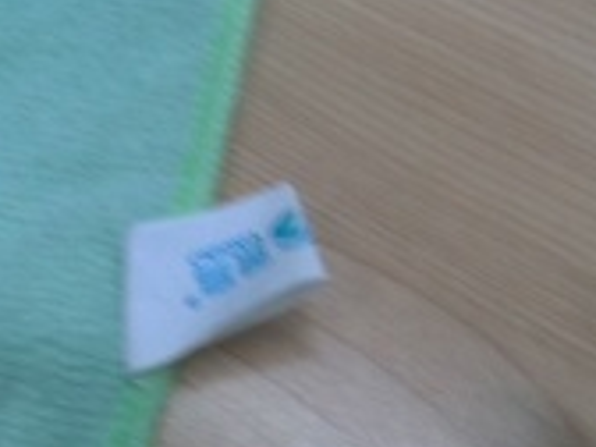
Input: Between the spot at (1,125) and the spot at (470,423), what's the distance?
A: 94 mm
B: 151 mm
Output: A
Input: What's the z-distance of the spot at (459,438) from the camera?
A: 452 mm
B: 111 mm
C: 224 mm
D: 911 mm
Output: B
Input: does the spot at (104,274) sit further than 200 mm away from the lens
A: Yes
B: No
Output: B
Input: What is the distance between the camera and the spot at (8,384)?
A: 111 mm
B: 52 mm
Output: A
